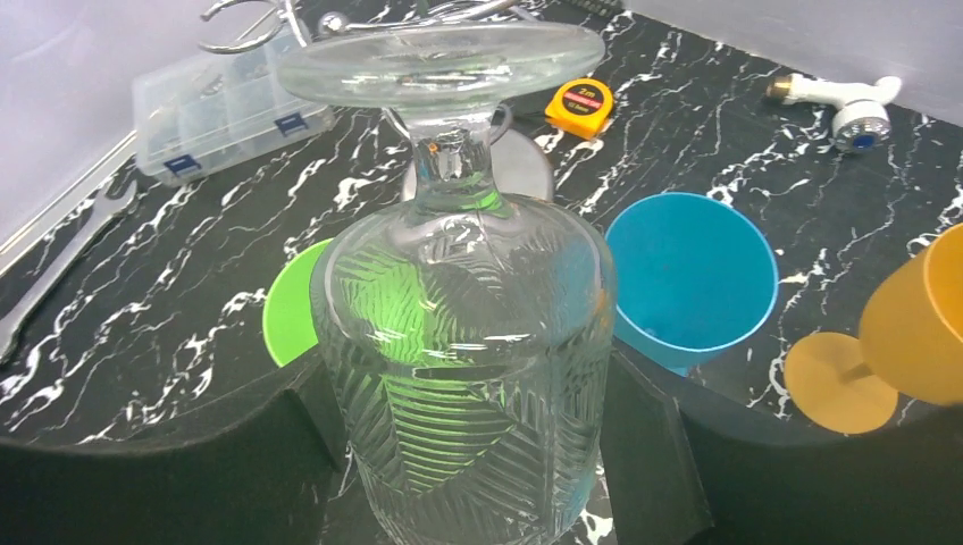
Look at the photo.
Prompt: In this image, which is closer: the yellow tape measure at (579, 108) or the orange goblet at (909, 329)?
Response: The orange goblet.

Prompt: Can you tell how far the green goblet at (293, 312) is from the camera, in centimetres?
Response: Approximately 27.7 cm.

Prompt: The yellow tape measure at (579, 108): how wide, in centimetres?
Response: Probably around 5.8 cm.

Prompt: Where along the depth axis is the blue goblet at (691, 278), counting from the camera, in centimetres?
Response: Around 29.7 cm.

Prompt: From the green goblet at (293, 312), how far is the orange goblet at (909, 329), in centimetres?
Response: I get 31.6 cm.

